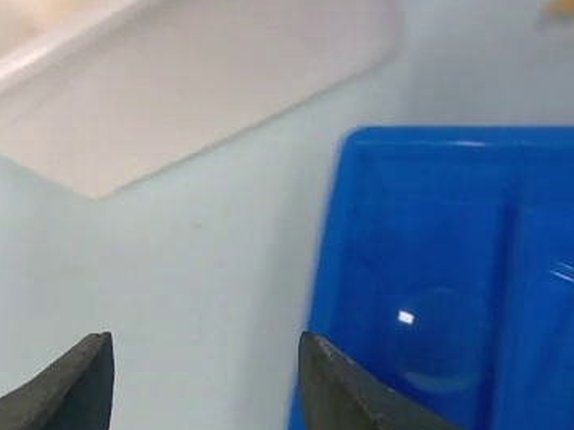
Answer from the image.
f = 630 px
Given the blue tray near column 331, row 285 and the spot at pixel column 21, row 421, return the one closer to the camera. The spot at pixel column 21, row 421 is nearer.
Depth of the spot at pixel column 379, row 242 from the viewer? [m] The depth is 0.393 meters.
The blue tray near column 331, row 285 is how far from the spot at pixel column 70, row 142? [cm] About 20.4 centimeters, straight-line.
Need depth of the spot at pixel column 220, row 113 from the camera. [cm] The depth is 43.6 centimeters.
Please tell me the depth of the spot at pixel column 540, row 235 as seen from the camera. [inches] 14.7 inches.
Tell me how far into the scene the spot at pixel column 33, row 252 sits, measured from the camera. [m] Estimated at 0.501 meters.
